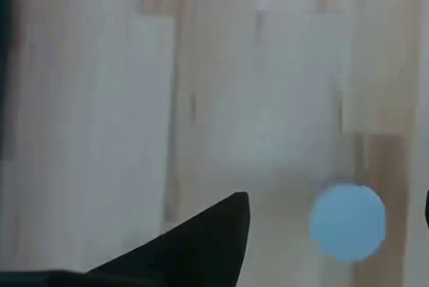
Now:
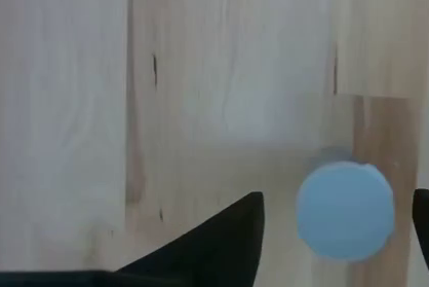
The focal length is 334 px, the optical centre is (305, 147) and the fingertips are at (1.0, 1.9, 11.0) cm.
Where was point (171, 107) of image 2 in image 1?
[205, 139]
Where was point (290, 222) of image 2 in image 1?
[302, 234]
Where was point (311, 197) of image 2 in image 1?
[319, 212]
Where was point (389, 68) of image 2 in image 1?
[383, 111]
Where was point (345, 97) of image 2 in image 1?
[348, 134]
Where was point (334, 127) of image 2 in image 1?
[338, 158]
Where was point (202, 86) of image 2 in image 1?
[231, 123]
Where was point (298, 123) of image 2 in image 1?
[308, 154]
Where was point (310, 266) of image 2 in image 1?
[318, 266]
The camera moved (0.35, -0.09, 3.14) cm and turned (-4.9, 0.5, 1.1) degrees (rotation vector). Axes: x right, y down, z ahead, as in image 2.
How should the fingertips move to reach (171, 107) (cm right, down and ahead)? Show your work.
Same point in image 1: (205, 139)
Lens distortion: small
Without the rotation = (205, 139) rotated by (4.9, -0.5, -1.1) degrees = (201, 112)
Parallax in x = 201 - 171 = 30 px
Pixels from centre = 201 - 305 = -104 px
Depth = (focal length × move right - pixels from centre × move ahead) / parallax = (334 × 0.35 - (-104) × 3.14) / 30 = (116.9 - (-326.56)) / 30 = 443.46 / 30 = 14.8 cm
Right of the camera = (x - centre x) × depth / focal length = (171 - 305) × 14.8 / 334 = -5.9 cm
Down from the camera = (y - centre y) × depth / focal length = (107 - 147) × 14.8 / 334 = -1.8 cm
From the fingertips = (right, down, depth) - fingertips = (-5.9, -1.8, 14.8) - (1.0, 1.9, 11.0) = (-6.9, -3.7, 3.8) cm
Between the fingers? no
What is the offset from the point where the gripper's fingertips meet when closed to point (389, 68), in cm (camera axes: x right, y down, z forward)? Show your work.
Same point in image 1: (383, 111)
Lens distortion: small
Without the rotation = (383, 111) rotated by (4.9, -0.5, -1.1) degrees = (380, 80)
Parallax in y = 80 - 68 = 12 px
Pixels from centre = 80 - 147 = -67 px
Depth = (focal length × move down - pixels from centre × move ahead) / parallax = (334 × (-0.09) - (-67) × 3.14) / 12 = (-30.06 - (-210.38)) / 12 = 180.32 / 12 = 15.0 cm
Right of the camera = (x - centre x) × depth / focal length = (389 - 305) × 15.0 / 334 = 3.8 cm
Down from the camera = (y - centre y) × depth / focal length = (68 - 147) × 15.0 / 334 = -3.5 cm
From the fingertips = (right, down, depth) - fingertips = (3.8, -3.5, 15.0) - (1.0, 1.9, 11.0) = (2.8, -5.4, 4.0) cm
Between the fingers? no
